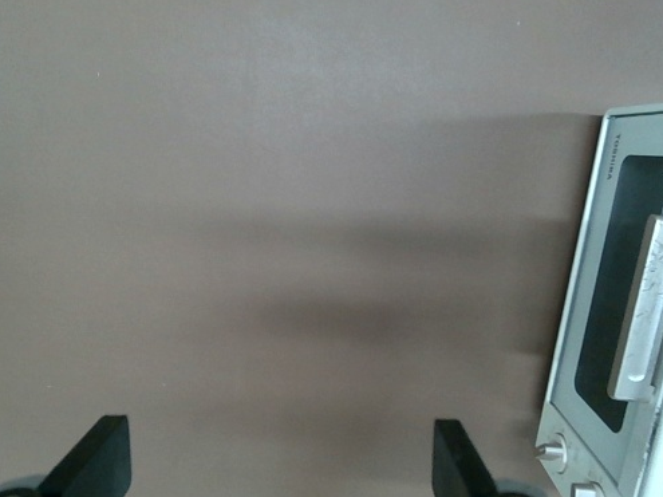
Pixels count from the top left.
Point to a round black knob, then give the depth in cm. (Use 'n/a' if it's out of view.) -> n/a
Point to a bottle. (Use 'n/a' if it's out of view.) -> n/a
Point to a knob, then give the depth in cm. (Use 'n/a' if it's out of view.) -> [548, 450], 49.7 cm
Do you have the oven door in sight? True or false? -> true
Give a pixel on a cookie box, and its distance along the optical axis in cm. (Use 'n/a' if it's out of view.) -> n/a
